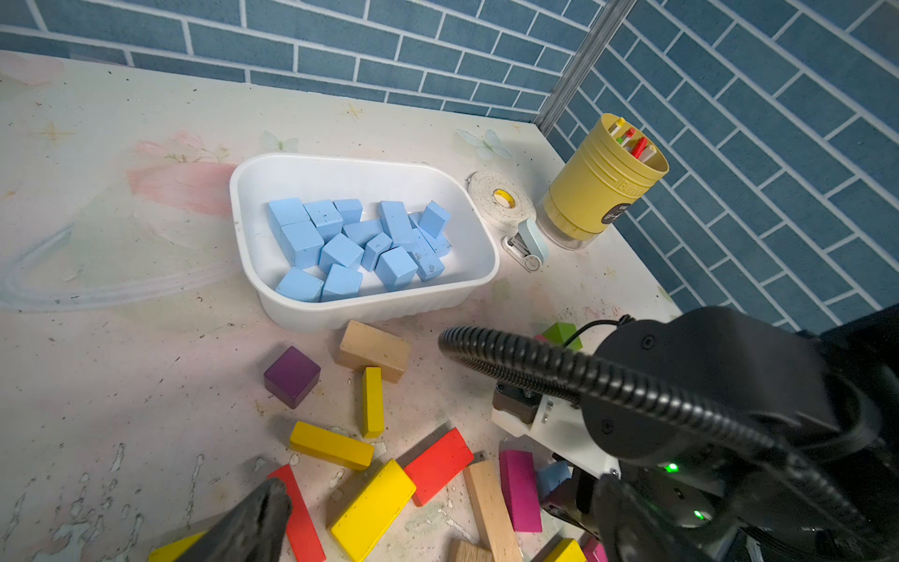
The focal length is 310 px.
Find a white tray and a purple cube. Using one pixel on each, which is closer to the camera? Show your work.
White tray: at (273, 176), depth ≈ 29.8 cm
Purple cube: at (291, 375), depth ≈ 23.8 cm
Depths: 23.8 < 29.8
Closer to the camera: purple cube
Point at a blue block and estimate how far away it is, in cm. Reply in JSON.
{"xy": [301, 287], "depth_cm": 27.6}
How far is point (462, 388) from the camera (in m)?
0.321
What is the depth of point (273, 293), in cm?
22.8
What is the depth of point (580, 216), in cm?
47.1
